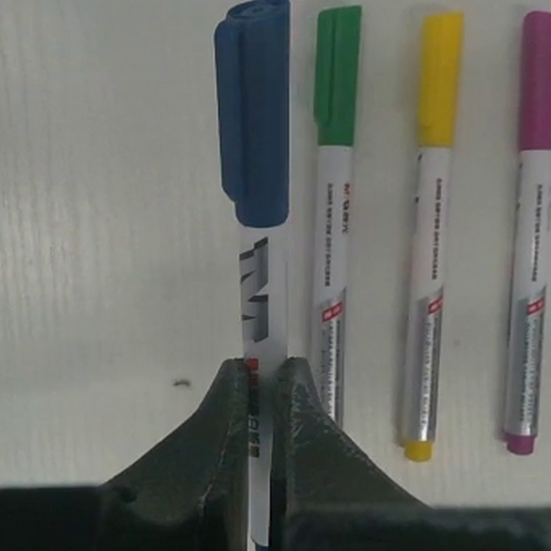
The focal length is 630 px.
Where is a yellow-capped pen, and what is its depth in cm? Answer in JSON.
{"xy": [441, 34], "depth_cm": 18.5}
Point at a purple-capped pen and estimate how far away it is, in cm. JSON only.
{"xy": [542, 28], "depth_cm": 19.0}
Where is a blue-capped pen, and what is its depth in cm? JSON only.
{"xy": [251, 39], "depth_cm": 10.6}
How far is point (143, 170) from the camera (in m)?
0.185
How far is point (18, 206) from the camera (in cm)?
18.0
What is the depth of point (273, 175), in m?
0.121
